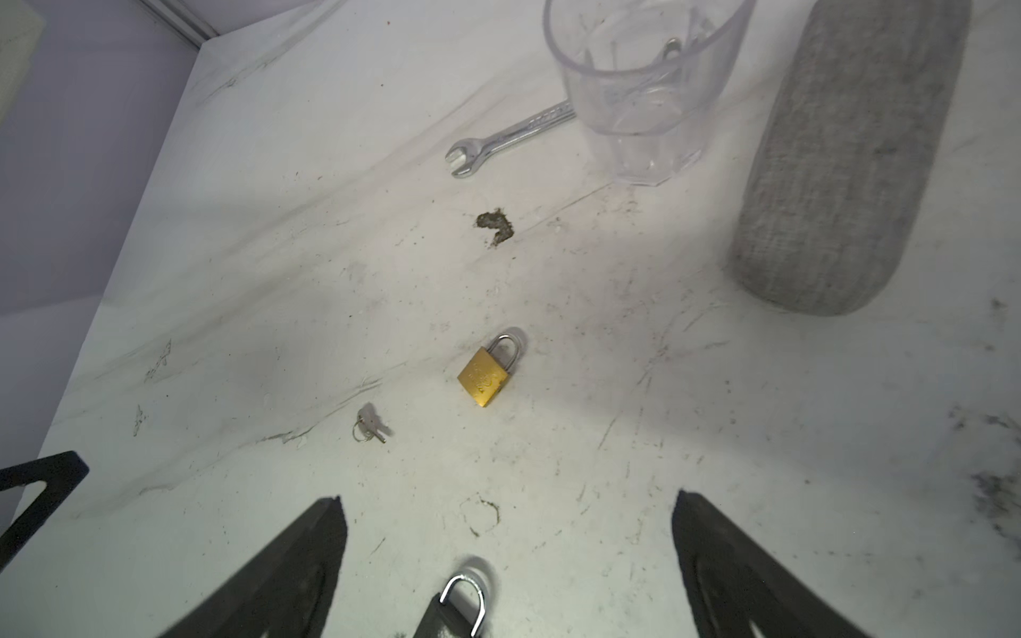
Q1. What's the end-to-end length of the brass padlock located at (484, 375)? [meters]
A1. 0.043

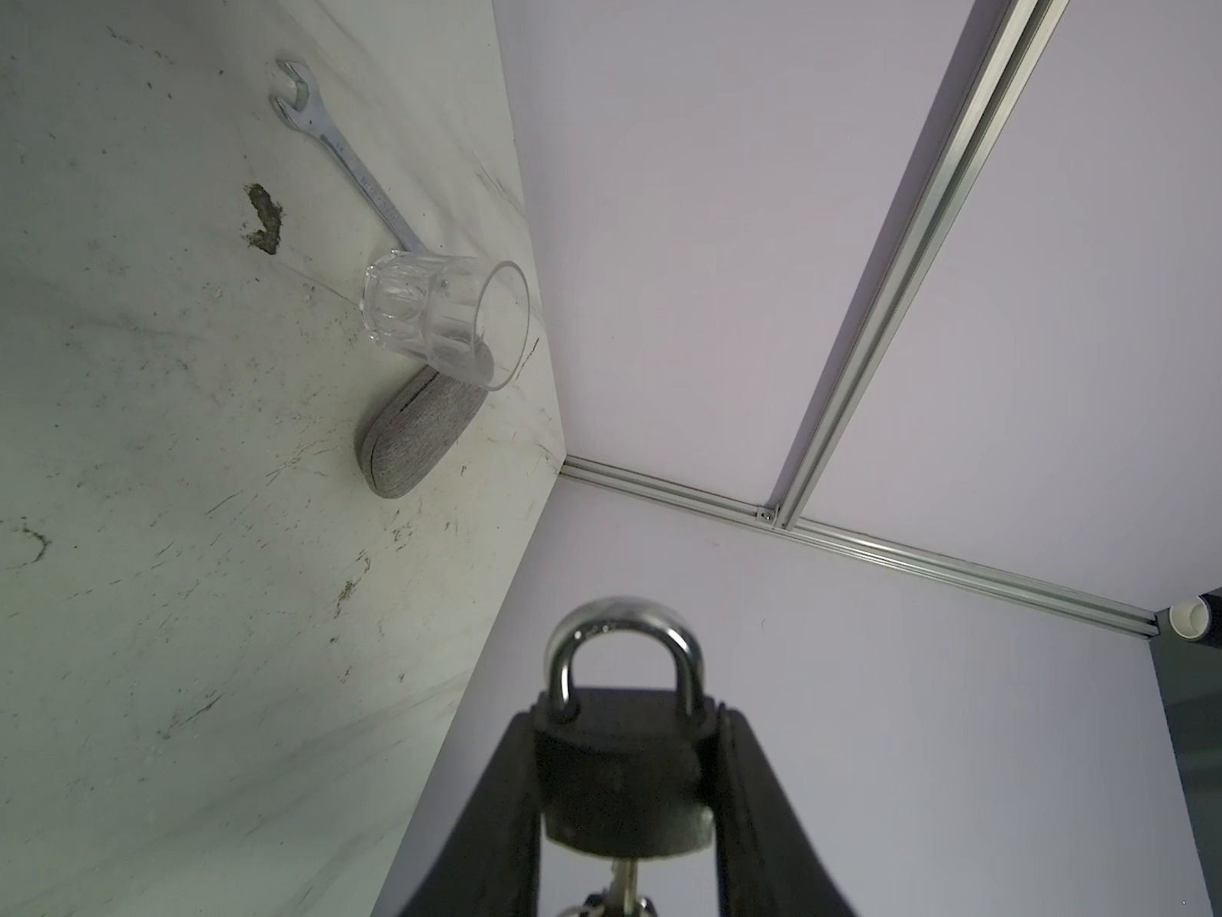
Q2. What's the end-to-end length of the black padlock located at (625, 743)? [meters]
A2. 0.045

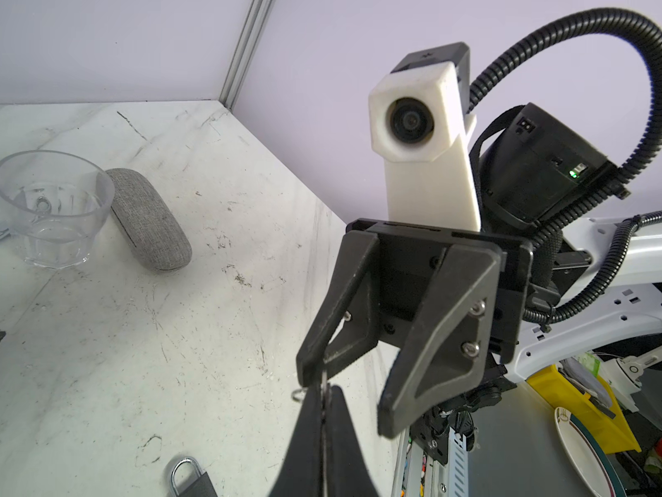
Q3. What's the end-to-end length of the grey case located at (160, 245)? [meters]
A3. 0.159

